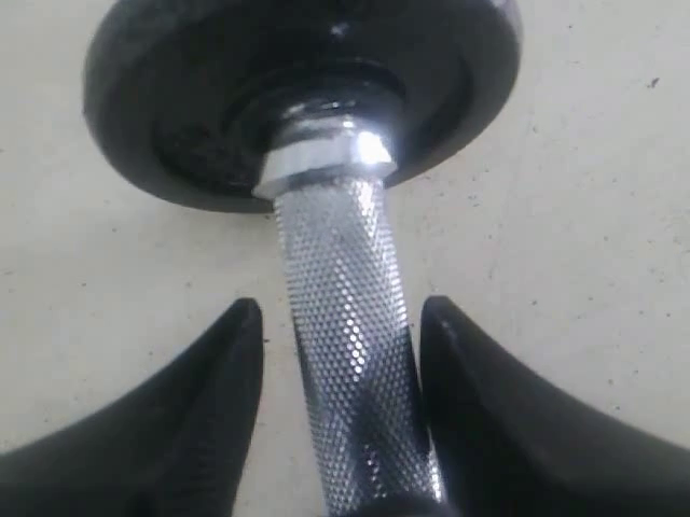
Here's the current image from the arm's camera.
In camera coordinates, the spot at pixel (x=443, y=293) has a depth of 0.165 m.
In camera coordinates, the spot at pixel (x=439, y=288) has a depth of 0.165 m.
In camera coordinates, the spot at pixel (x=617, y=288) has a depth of 0.168 m.
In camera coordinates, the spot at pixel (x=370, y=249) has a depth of 0.106 m.
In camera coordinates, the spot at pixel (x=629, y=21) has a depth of 0.182 m.
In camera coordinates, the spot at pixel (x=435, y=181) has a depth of 0.170 m.
